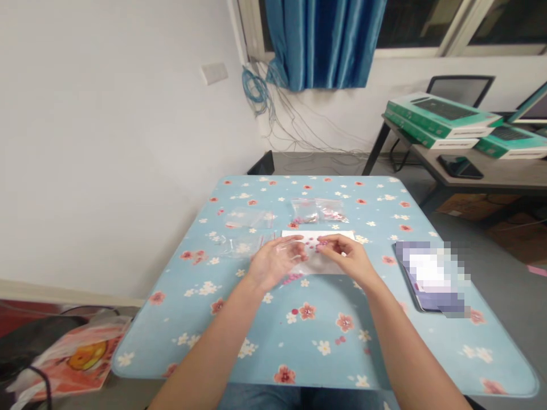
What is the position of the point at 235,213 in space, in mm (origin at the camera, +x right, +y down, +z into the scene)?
(-100, 32, 506)

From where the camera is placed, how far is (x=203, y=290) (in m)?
0.357

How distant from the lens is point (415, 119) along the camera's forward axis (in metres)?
0.693

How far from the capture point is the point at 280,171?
187.2 cm

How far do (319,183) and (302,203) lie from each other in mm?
151

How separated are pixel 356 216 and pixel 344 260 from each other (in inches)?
8.51

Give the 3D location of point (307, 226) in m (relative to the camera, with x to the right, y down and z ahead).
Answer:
(0.086, 0.071, 0.446)

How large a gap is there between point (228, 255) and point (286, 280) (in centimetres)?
15.4

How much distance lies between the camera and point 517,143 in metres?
0.485

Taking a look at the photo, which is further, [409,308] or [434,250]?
[434,250]

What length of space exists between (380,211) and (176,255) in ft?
1.699

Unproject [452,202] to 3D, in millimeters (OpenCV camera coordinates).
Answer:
(1209, -20, 1106)

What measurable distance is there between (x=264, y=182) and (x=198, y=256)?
0.341 metres

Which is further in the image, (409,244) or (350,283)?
(409,244)

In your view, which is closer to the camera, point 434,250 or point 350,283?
point 350,283

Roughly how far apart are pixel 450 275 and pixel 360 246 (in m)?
0.189

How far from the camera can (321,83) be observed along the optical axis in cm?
144.7

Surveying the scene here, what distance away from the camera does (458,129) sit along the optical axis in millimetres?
529

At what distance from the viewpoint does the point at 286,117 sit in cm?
179.1

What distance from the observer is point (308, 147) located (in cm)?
205.6

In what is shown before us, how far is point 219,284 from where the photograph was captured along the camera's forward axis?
36.2cm
